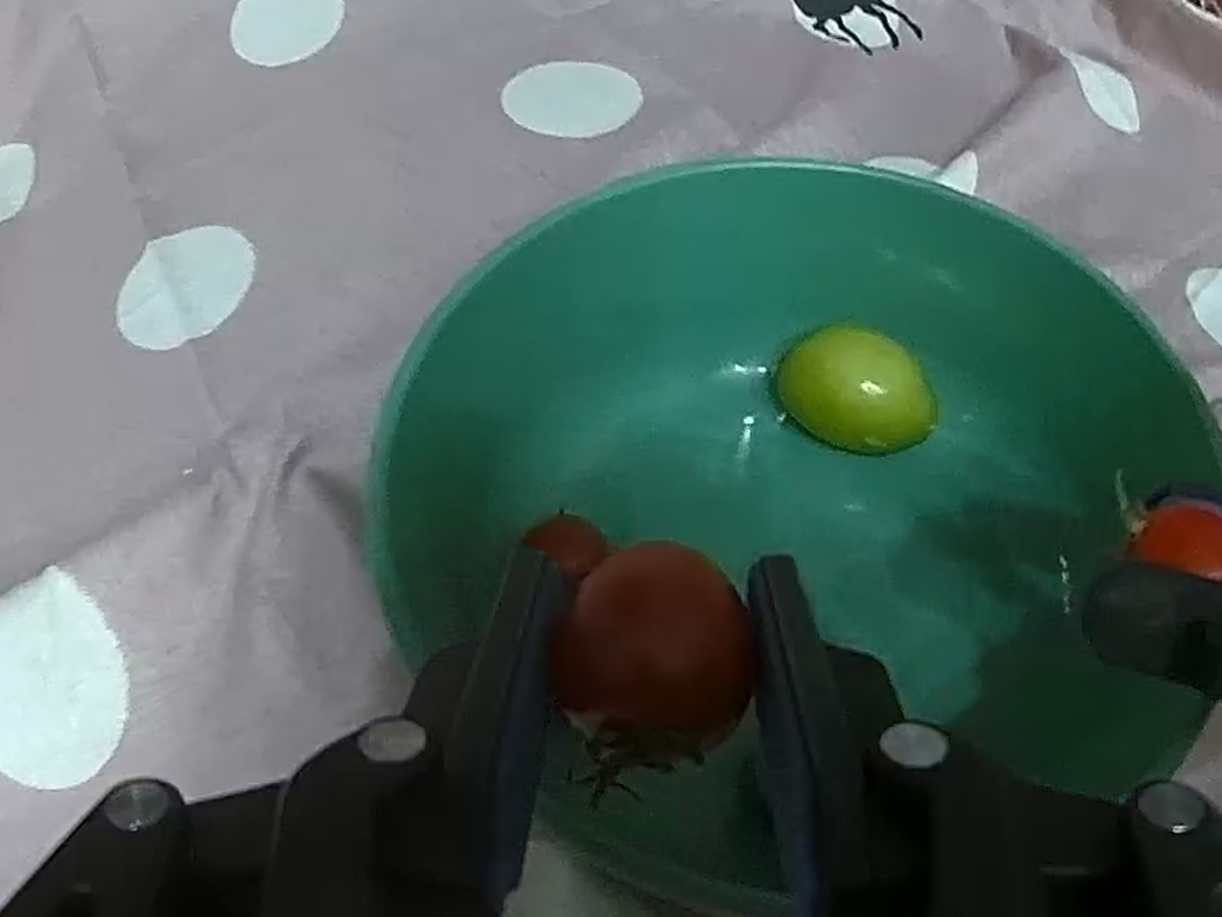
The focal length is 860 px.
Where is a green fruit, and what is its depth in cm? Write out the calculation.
Pixel: (850, 382)
Opposite edges: (786, 355), (933, 428)
Span in the image = sqrt((933 - 786)^2 + (428 - 355)^2) = 164 px
Physical span: about 5.2 cm
Depth = focal length * physical span / span in the image = 860 * 5.2 / 164 = 27.3 cm
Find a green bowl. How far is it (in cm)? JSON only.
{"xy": [593, 369], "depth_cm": 26.2}
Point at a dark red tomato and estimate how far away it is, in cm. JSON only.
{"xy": [1200, 540], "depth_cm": 12.6}
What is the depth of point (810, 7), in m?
0.49
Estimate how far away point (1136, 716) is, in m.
0.17
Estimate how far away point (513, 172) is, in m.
0.37
